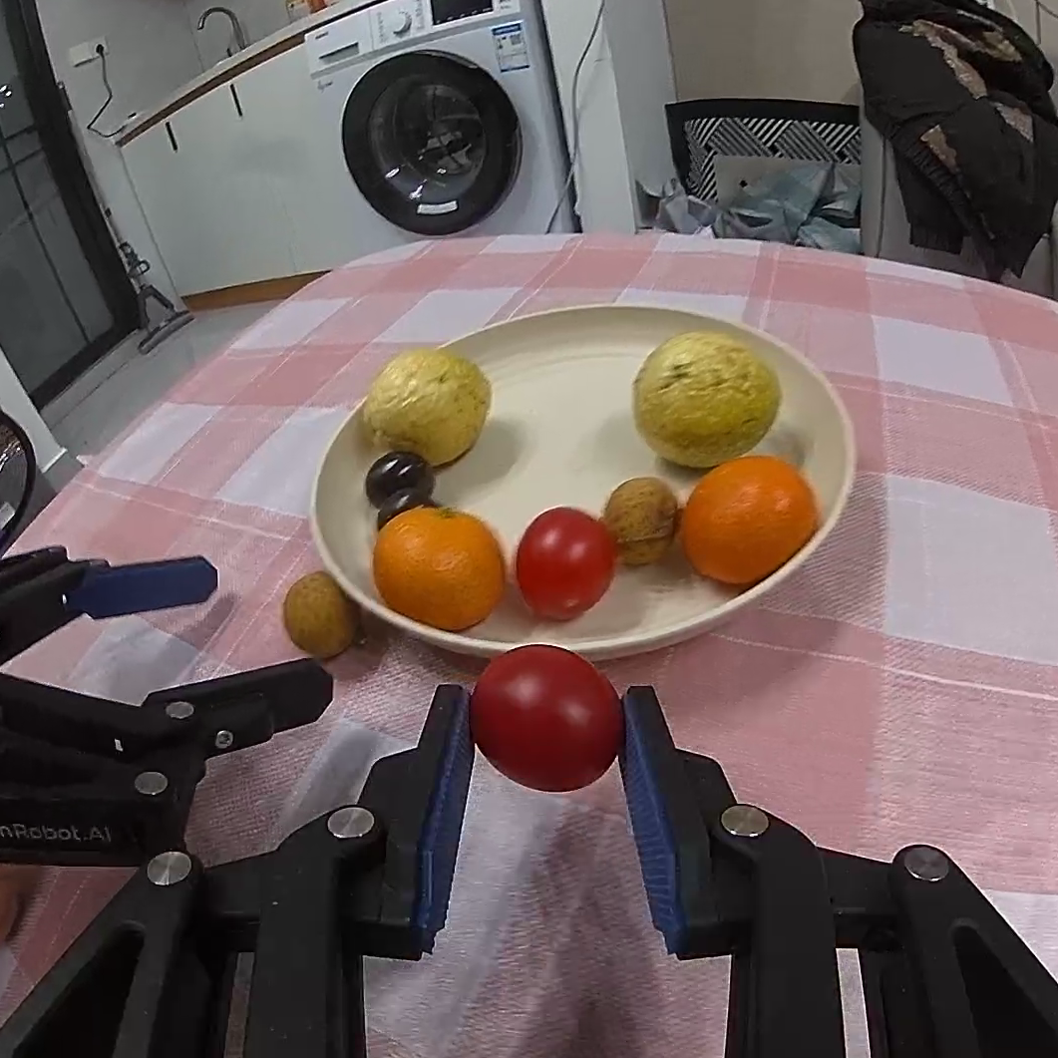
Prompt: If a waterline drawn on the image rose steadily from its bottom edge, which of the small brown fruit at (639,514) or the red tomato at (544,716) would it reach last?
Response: the small brown fruit

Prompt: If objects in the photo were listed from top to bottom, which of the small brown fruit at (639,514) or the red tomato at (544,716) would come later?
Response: the red tomato

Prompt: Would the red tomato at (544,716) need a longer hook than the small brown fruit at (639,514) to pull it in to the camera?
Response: no

